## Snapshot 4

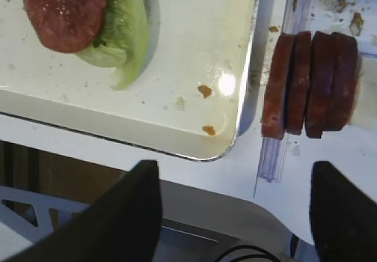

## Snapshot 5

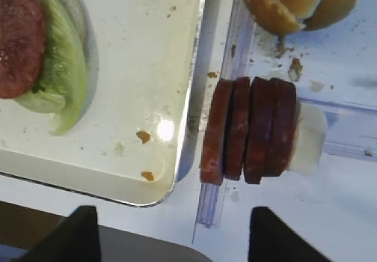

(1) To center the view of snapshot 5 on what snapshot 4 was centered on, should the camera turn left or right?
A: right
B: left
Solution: B
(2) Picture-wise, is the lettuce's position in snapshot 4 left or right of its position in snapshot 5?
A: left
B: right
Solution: B
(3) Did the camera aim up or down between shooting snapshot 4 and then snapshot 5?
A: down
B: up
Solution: B
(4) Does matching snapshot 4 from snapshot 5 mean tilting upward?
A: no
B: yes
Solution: A
